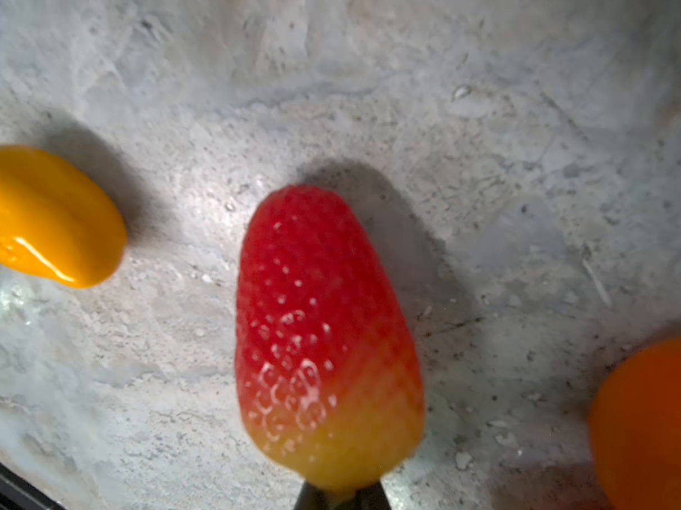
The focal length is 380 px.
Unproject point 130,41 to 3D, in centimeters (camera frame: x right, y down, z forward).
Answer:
(-4.7, -4.4, 8.6)

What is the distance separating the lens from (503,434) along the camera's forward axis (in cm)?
9.5

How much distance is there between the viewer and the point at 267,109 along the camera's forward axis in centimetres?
8.5

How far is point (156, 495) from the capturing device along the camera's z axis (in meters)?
0.127

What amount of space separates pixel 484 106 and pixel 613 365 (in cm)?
6.0

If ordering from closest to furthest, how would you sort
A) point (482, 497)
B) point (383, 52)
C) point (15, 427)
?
point (383, 52) → point (482, 497) → point (15, 427)

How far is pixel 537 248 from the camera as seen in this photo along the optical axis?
0.268ft

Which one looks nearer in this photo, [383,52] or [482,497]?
[383,52]

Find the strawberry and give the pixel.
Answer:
(328, 338)

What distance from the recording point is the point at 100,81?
0.090 metres

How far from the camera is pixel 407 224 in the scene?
86mm

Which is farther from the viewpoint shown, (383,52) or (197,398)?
(197,398)

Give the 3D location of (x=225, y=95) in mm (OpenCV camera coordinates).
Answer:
(-25, -33, 86)

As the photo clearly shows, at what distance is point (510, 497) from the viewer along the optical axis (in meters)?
0.099

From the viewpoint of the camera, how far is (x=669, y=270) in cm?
7.8

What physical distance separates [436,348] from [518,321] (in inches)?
0.76

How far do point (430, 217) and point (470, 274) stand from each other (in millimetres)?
15

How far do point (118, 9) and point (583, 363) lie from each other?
0.127 meters
